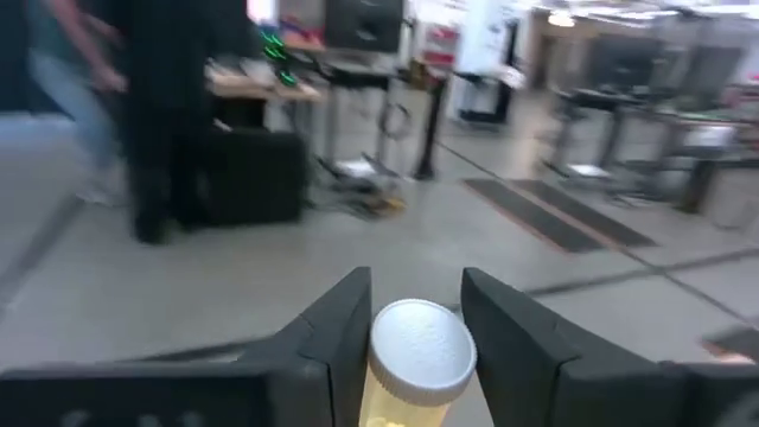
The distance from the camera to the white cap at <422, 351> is 9 cm.
